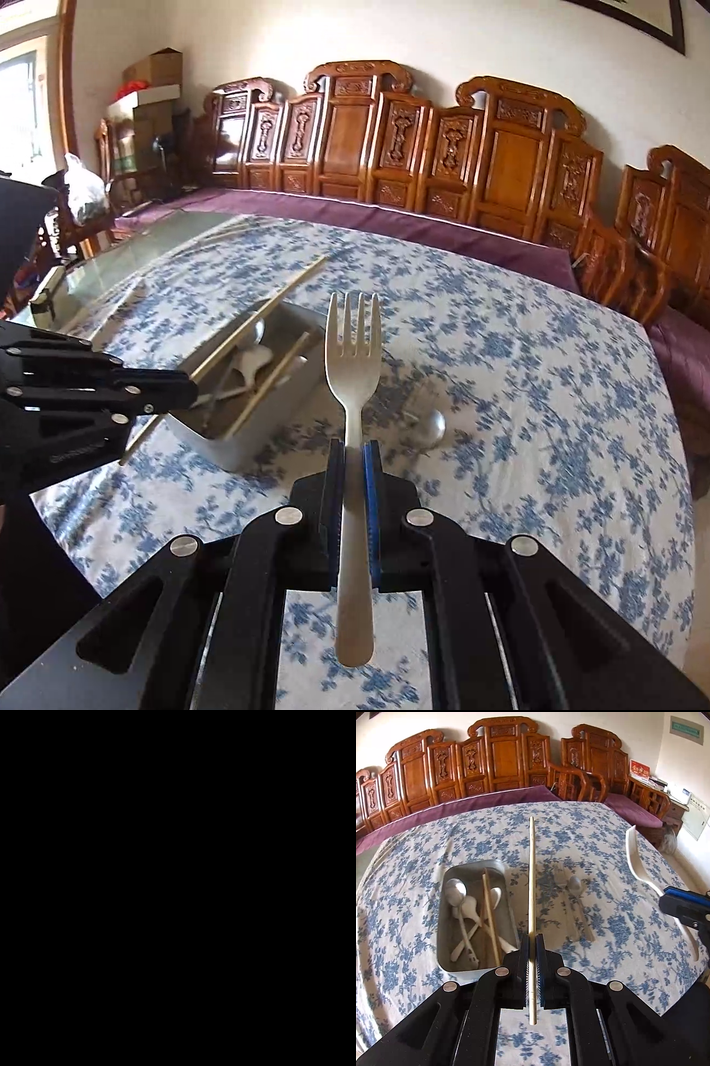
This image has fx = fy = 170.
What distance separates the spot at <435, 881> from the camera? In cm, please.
That's 35.1 centimeters.
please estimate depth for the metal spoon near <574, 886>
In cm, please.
That's 33.4 centimeters.
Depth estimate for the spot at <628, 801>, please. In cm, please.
It's about 108.6 centimeters away.
